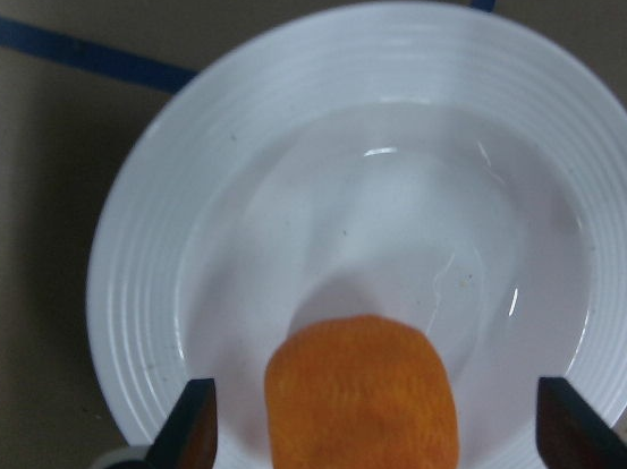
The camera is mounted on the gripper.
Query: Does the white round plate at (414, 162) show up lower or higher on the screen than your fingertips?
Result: higher
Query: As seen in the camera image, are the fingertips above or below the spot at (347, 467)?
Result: above
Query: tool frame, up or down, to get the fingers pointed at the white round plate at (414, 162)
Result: up
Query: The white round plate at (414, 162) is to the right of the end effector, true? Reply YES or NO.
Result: YES
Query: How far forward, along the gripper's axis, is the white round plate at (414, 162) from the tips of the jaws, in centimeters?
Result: approximately 5.0 centimeters
